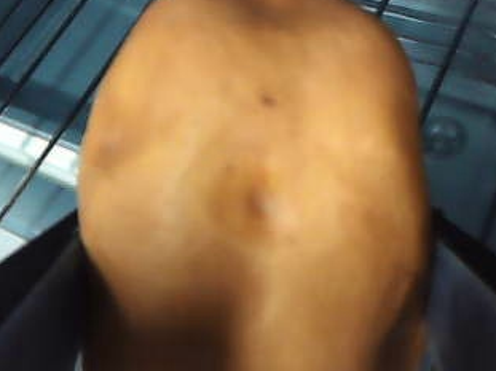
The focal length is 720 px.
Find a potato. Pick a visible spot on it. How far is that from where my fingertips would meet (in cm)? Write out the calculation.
Where the fingertips would meet: at (264, 226), depth ≈ 13.4 cm
Potato: at (254, 210), depth ≈ 9.9 cm
Forward = object depth − fingertip depth = 9.9 − 13.4 = -3.5 cm
Right of the fingertips ≈ -0.1 cm
Down from the fingertips ≈ -0.9 cm
Straight-line distance = √(forward² + right² + down²) = √((-3.5)² + (-0.1)² + (-0.9)²) = 3.6 cm
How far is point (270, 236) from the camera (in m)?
0.099
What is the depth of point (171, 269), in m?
0.099
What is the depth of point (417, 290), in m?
0.113
